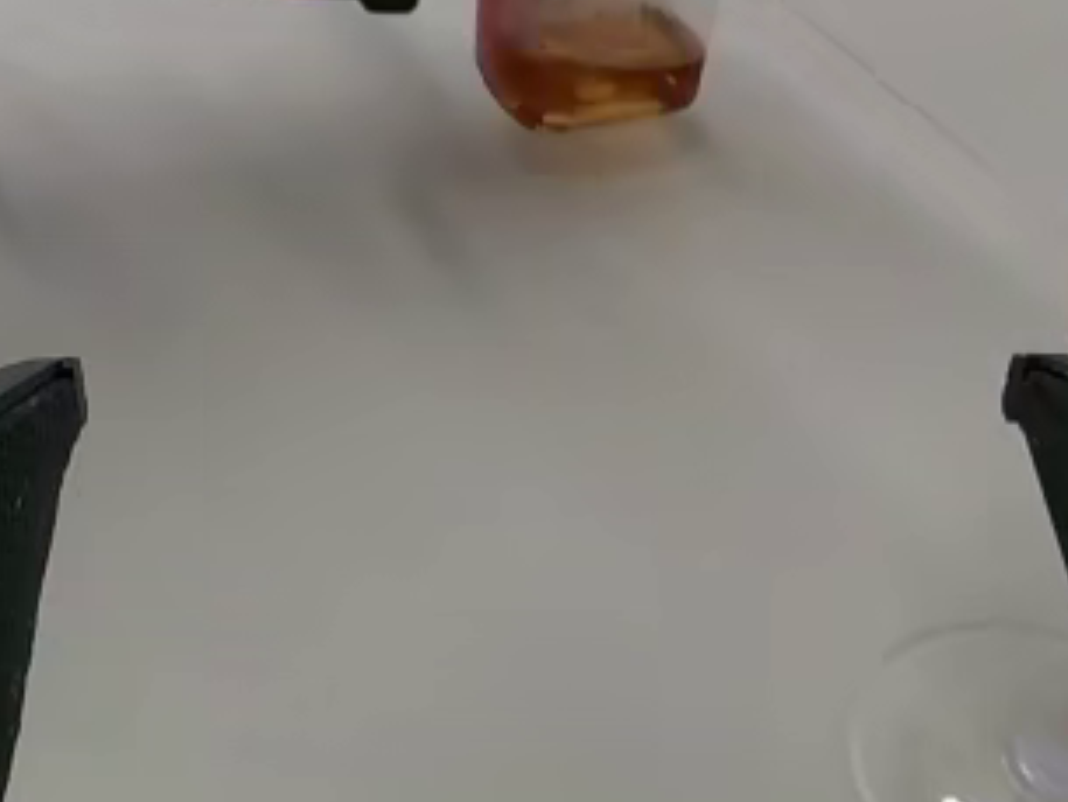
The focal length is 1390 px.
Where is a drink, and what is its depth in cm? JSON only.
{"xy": [572, 61], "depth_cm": 36.3}
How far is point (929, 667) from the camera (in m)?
0.25
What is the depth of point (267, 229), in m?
0.34
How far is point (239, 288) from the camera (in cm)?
31.9
